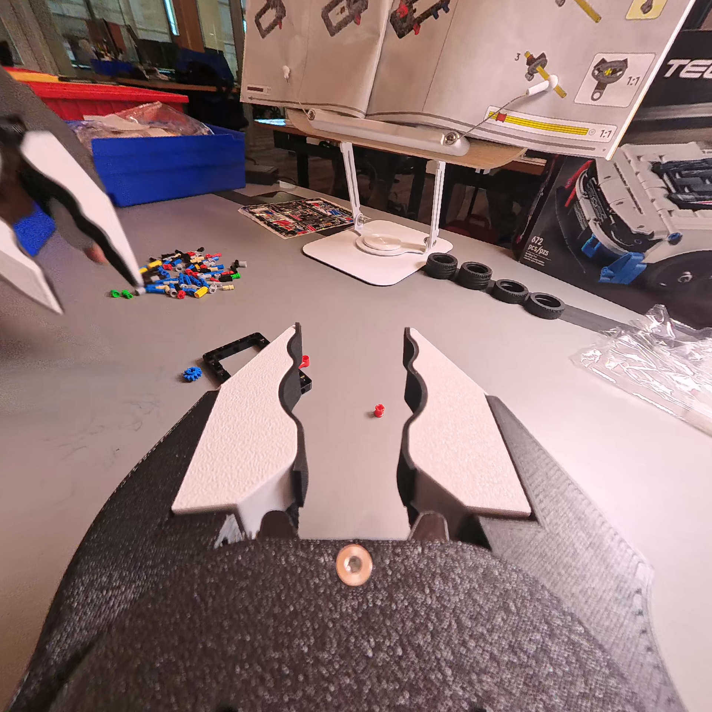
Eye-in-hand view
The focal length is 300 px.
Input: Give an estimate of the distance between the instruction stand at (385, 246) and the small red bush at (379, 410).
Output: ~31.8 centimetres
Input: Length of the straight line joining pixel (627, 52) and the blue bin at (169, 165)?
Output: Roughly 65.5 centimetres in a straight line.
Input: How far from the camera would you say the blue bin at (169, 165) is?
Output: Looks like 55.4 centimetres.
